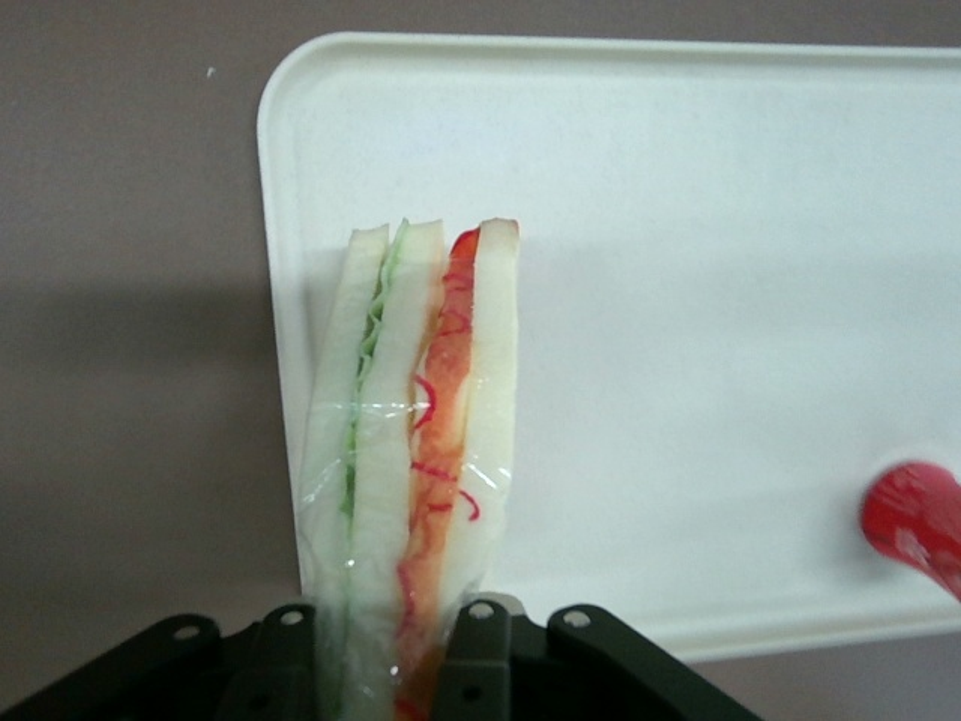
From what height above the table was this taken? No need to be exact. 236 millimetres
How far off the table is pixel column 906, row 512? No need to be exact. 16 millimetres
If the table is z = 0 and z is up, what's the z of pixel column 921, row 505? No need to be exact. 18 millimetres
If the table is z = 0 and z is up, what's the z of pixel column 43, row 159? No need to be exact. 0 millimetres
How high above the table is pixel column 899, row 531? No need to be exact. 17 millimetres
